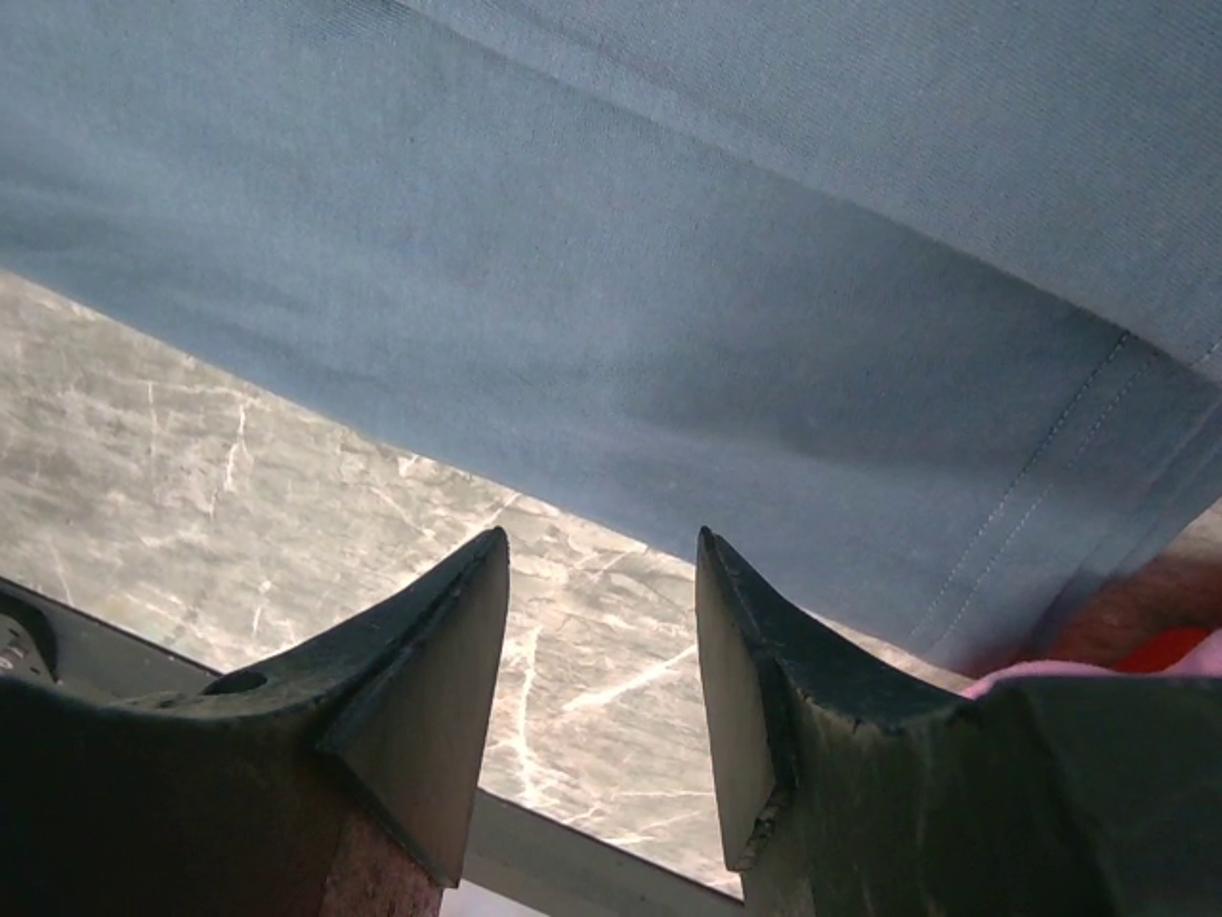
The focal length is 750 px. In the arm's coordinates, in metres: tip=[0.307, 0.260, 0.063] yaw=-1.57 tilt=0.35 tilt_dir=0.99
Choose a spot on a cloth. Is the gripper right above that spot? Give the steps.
Cloth: pixel (837, 285)
Spot straight below the gripper: (656, 424)
Gap right in the picture ≈ 0.036 m
Gap up in the picture ≈ 0.040 m
Picture right, in the arm's axes = (cos(yaw), sin(yaw)) = (cos(-1.57), sin(-1.57)) = (0.001, -1.000)
Picture up, in the arm's axes = (-sin(yaw), cos(yaw)) = (1.000, 0.001)
Move = gap right × picture right + gap up × picture up = 0.036 × (0.001, -1.000) + 0.040 × (1.000, 0.001) = (0.040, -0.036) m
Target = tip + move = (0.307, 0.260) + (0.040, -0.036) = (0.347, 0.224) m
Distance to move = √(0.040² + (-0.036)²) = 0.054 m
Lined up (within 0.02 m)? 0.054 ≥ 0.02, so no
